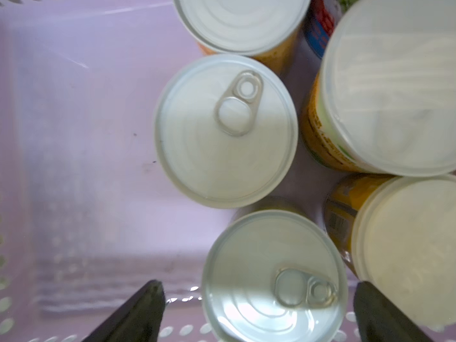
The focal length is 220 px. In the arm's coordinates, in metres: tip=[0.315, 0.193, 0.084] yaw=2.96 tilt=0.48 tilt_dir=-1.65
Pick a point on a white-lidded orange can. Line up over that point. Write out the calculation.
White-lidded orange can: pixel (241, 14)
Where the gripper would land: (257, 273)
Offset right in the picture ≈ -0.010 m
Offset up in the picture ≈ 0.125 m
Picture right, in the arm's axes = (cos(yaw), sin(yaw)) = (cos(2.96), sin(2.96)) = (-0.984, 0.181)
Picture up, in the arm's axes = (-sin(yaw), cos(yaw)) = (-0.181, -0.984)
Move = offset right × picture right + offset up × picture up = -0.010 × (-0.984, 0.181) + 0.125 × (-0.181, -0.984) = (-0.013, -0.125) m
Target = tip + move = (0.315, 0.193) + (-0.013, -0.125) = (0.302, 0.068) m
Distance to move = √((-0.013)² + (-0.125)²) = 0.126 m
Lined up to begin with (within 0.02 m)? 0.126 ≥ 0.02, so no
